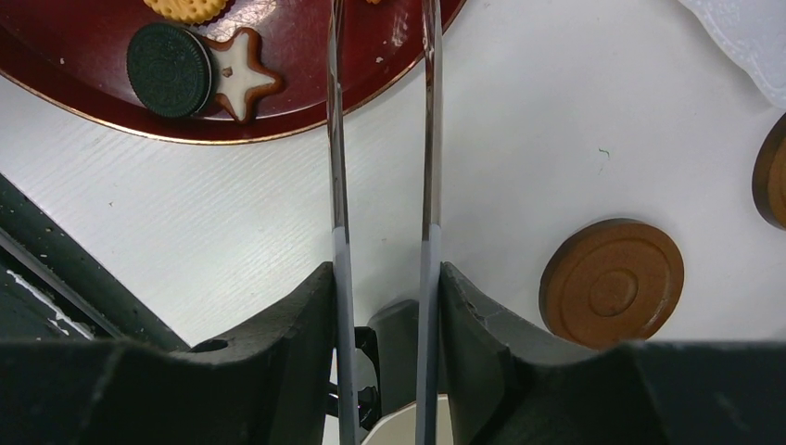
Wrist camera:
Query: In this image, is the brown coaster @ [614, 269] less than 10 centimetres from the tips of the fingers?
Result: No.
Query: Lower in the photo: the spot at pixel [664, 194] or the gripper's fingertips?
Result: In the photo, the gripper's fingertips appear lower than the spot at pixel [664, 194].
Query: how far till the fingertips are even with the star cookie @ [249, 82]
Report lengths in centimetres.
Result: 11.1 centimetres ahead.
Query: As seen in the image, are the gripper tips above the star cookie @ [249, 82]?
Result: No.
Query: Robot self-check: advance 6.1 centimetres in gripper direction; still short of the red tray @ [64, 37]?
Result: Yes.
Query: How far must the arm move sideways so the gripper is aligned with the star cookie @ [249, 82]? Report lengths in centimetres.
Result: Best guess: 7.4 centimetres to the left.
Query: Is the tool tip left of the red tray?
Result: No.
